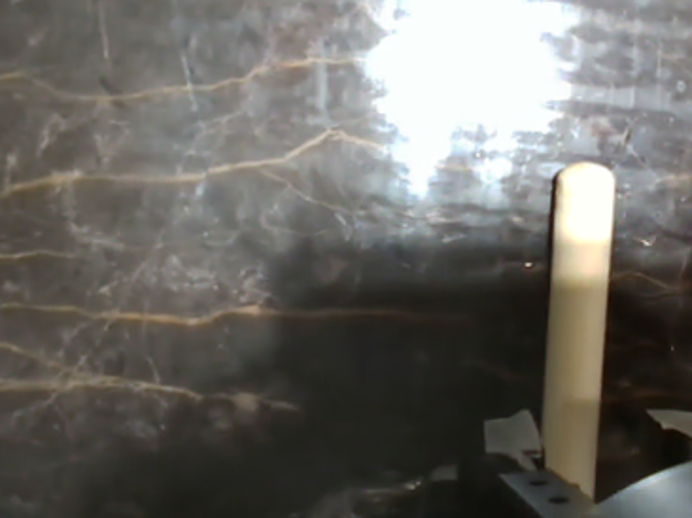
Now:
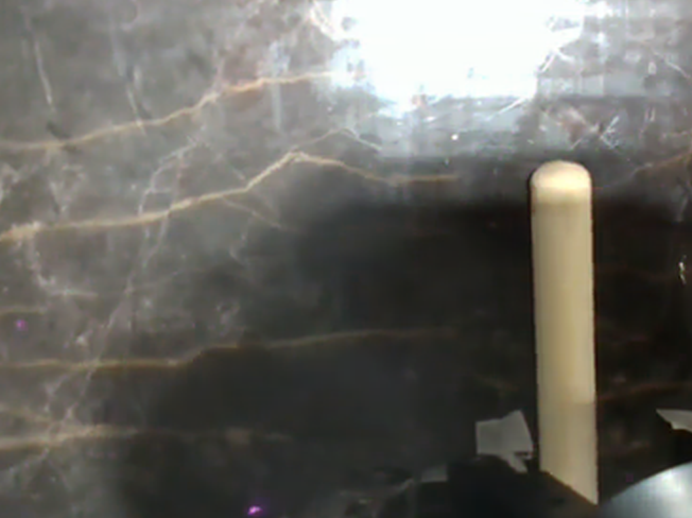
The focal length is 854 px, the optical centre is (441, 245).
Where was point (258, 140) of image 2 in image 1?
[300, 115]
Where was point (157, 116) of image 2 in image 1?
[207, 82]
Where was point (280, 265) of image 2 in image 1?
[306, 238]
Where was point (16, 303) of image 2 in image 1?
[45, 247]
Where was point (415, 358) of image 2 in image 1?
[425, 342]
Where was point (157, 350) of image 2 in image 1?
[177, 309]
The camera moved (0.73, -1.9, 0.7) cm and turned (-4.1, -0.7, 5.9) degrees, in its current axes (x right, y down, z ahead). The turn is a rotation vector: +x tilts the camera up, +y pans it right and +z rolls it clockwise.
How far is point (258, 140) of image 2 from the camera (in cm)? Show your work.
In image 1: (300, 115)
Lens distortion: small
Without the rotation = (300, 115) rotated by (4.1, 0.7, -5.9) degrees = (293, 67)
Shift in y = 67 − 140 = -73 px
Pixels from centre = 67 − 245 = -178 px
Depth = (focal length × move down − pixels from centre × move ahead) ÷ shift = (854 × (-1.9) − (-178) × 0.7) ÷ (-73) = (-1622.6 − (-124.6)) ÷ (-73) = -1498 ÷ (-73) = 20.5 cm
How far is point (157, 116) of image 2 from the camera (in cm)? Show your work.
In image 1: (207, 82)
Lens distortion: small
Without the rotation = (207, 82) rotated by (4.1, 0.7, -5.9) degrees = (196, 43)
Shift in y = 43 − 116 = -73 px
Pixels from centre = 43 − 245 = -202 px
Depth = (focal length × move down − pixels from centre × move ahead) ÷ shift = (854 × (-1.9) − (-202) × 0.7) ÷ (-73) = (-1622.6 − (-141.4)) ÷ (-73) = -1481.2 ÷ (-73) = 20.3 cm
